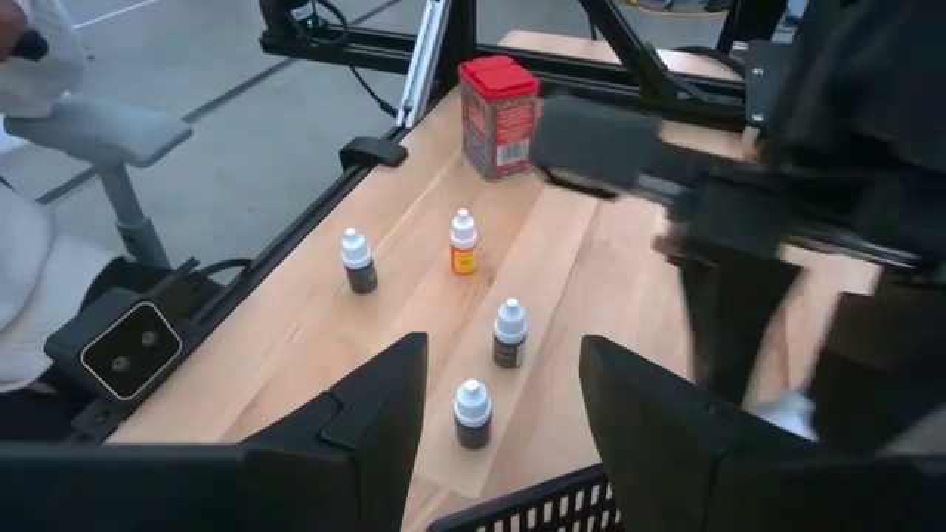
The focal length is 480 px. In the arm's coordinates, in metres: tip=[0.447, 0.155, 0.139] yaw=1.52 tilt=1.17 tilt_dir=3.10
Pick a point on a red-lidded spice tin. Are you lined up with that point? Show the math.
Red-lidded spice tin: pixel (497, 83)
Where the gripper would land if lowered straight down: (503, 509)
Gap right in the picture ≈ 0.009 m
Gap up in the picture ≈ 0.294 m
Picture right, in the arm's axes = (cos(yaw), sin(yaw)) = (cos(1.52), sin(1.52)) = (0.051, 0.999)
Picture up, in the arm's axes = (-sin(yaw), cos(yaw)) = (-0.999, 0.051)
Move = gap right × picture right + gap up × picture up = 0.009 × (0.051, 0.999) + 0.294 × (-0.999, 0.051) = (-0.293, 0.024) m
Target = tip + move = (0.447, 0.155) + (-0.293, 0.024) = (0.154, 0.179) m
Length of the move = √((-0.293)² + 0.024²) = 0.294 m
Lined up (within 0.02 m)? 0.294 ≥ 0.02, so no
